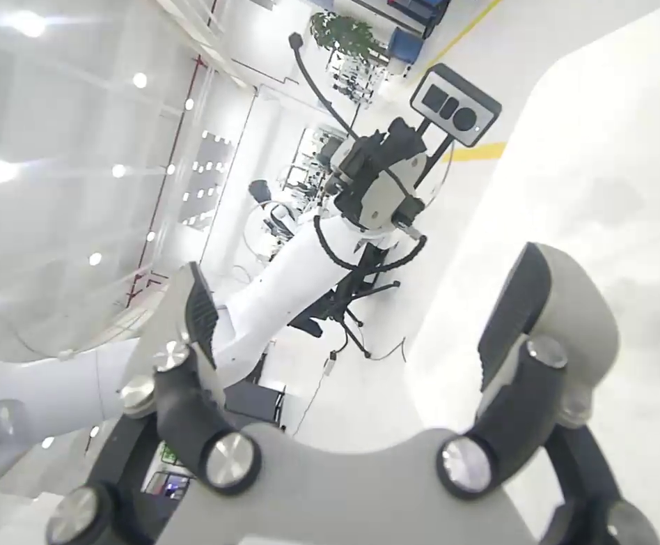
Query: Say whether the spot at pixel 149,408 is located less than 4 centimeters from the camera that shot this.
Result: no
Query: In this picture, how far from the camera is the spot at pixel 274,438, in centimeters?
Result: 6.7 centimeters
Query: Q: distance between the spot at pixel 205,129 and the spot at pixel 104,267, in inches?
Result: 134.2 inches
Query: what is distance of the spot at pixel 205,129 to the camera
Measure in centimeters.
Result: 671.8 centimeters
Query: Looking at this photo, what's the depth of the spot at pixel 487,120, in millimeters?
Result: 227 millimeters
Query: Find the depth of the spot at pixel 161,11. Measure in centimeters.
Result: 517.3 centimeters
